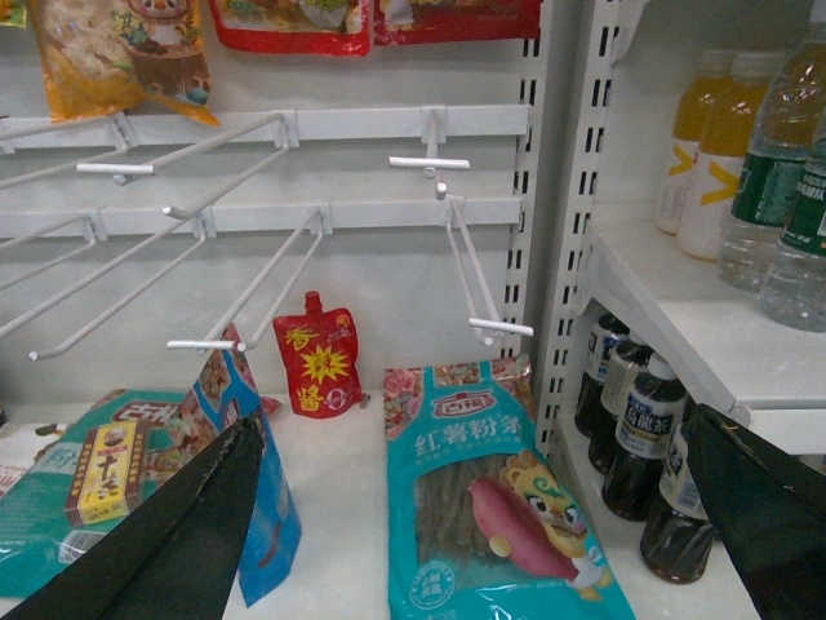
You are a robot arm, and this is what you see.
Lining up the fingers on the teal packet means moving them 0.062 metres right and 0.326 metres down.
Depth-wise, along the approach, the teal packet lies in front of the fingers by 0.257 metres.
